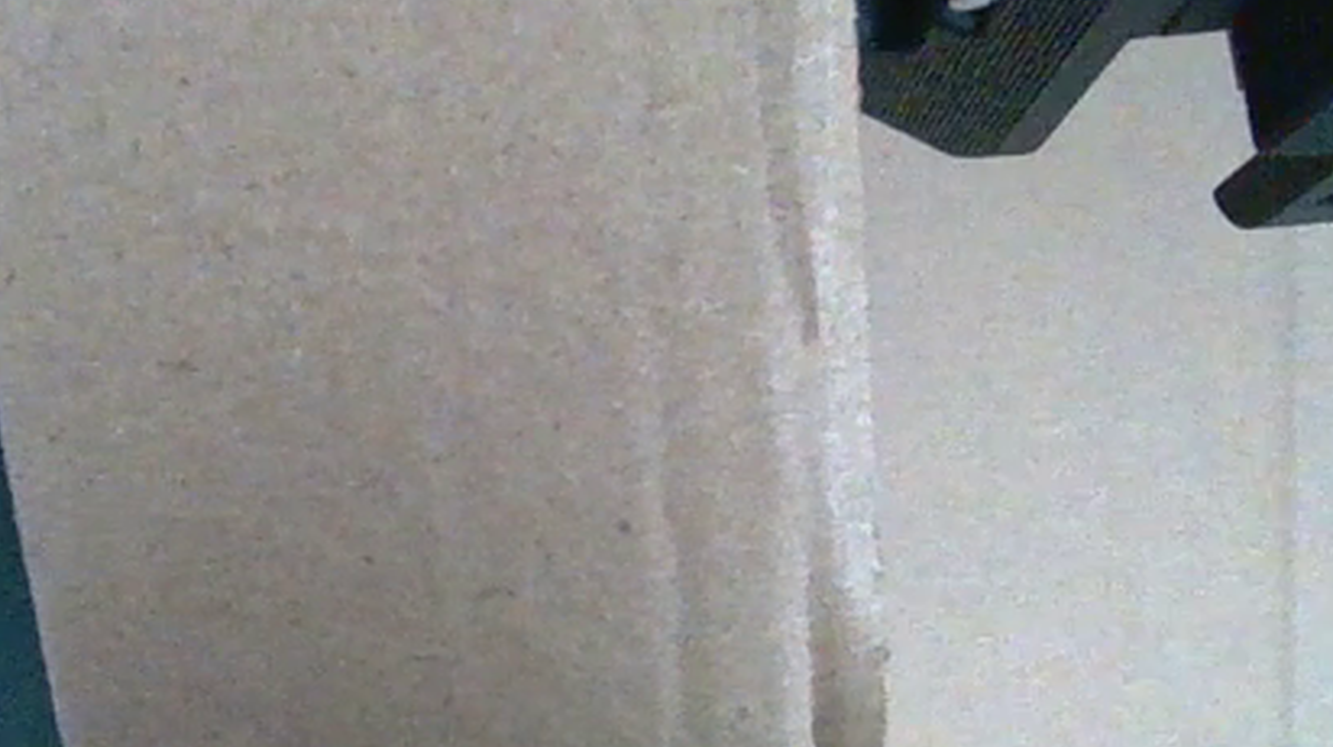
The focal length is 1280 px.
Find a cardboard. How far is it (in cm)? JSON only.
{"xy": [399, 69], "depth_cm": 6.6}
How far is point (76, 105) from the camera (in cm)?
6.7
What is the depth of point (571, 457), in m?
0.070
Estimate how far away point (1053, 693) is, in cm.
21.6
